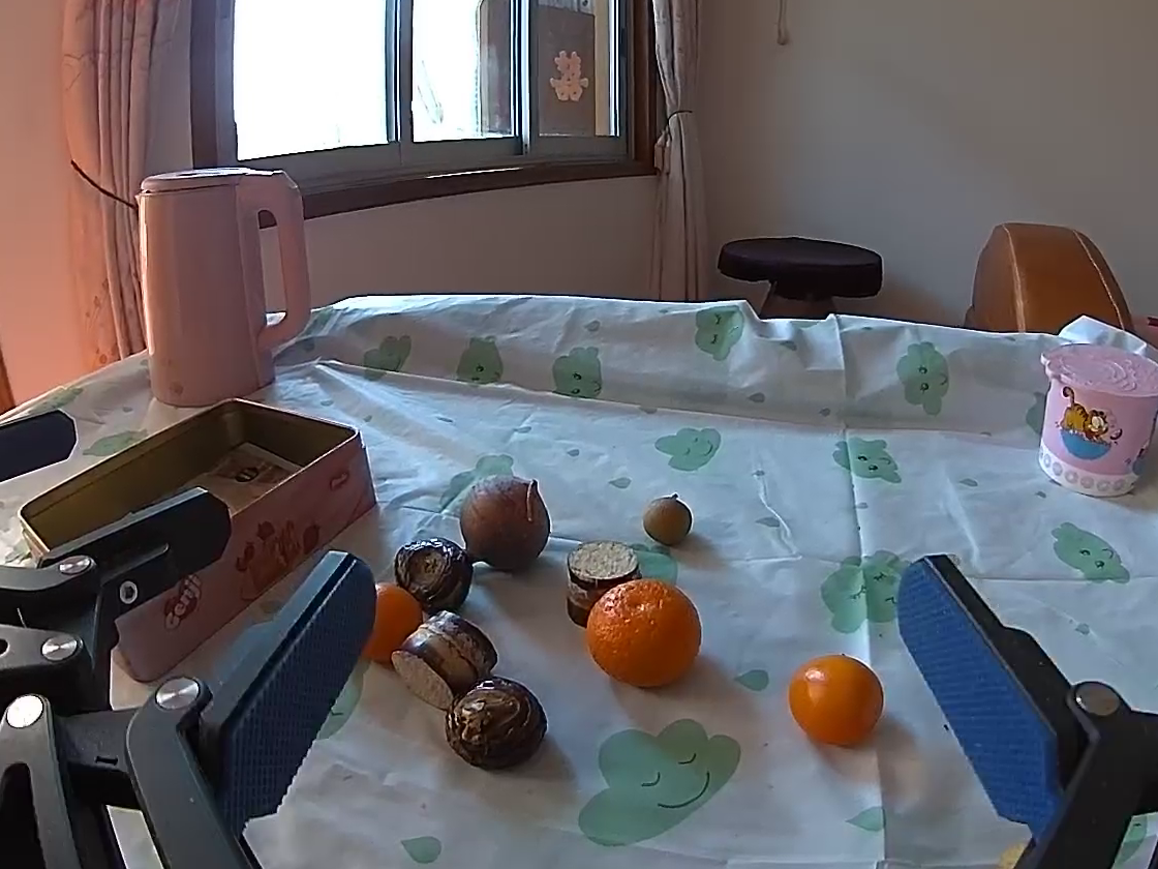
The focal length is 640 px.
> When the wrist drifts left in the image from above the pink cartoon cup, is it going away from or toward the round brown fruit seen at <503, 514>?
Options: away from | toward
toward
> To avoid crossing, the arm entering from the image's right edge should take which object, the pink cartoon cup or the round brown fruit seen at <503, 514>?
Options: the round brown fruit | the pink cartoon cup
the pink cartoon cup
